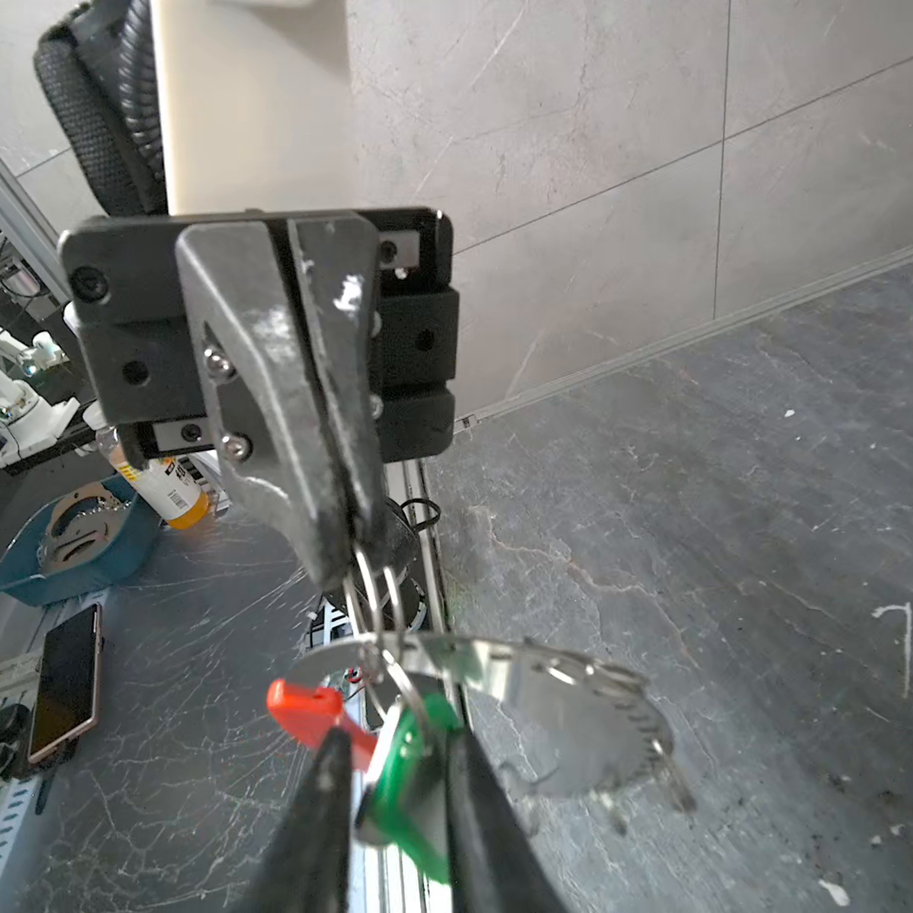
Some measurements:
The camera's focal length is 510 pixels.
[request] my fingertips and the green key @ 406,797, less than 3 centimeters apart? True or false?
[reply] True
